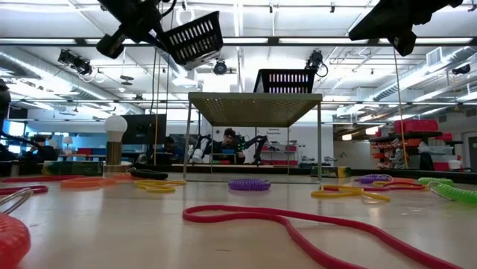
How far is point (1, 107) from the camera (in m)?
0.41
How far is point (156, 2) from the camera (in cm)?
44.5
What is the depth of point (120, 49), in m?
0.48
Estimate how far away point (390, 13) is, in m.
0.34
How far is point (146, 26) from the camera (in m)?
0.51
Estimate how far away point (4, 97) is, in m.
0.41
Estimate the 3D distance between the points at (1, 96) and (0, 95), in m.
0.001
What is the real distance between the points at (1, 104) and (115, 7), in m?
0.25
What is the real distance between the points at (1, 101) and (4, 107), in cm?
1.2
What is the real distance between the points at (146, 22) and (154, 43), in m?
0.10
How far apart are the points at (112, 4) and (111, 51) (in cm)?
8.1
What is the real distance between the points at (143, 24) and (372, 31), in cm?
42.6
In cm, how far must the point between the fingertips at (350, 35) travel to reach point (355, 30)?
1.0
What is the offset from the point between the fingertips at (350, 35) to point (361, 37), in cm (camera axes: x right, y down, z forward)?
1.6, 0.5, -0.3
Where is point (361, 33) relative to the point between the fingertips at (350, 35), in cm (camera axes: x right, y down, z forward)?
1.1, 0.2, -1.3
